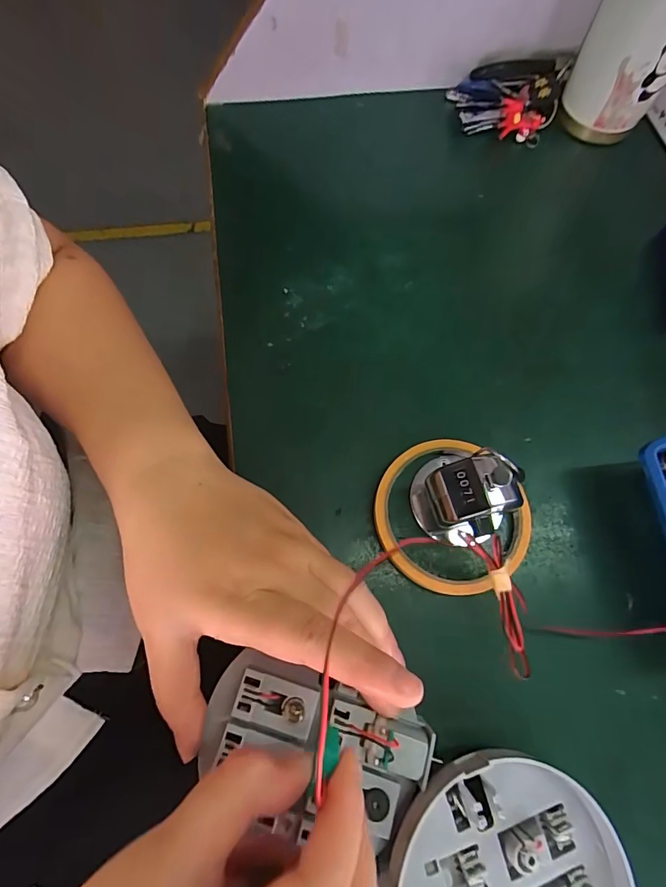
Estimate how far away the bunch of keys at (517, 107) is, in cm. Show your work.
Edge pixels: (445, 98), (560, 98)
True span ≈ 9.4 cm
Apparent span = 560 − 445 = 115 px
Focal length ≈ 430 px
Depth = focal length × true span / apparent span = 430 × 9.4 / 115 = 35.1 cm
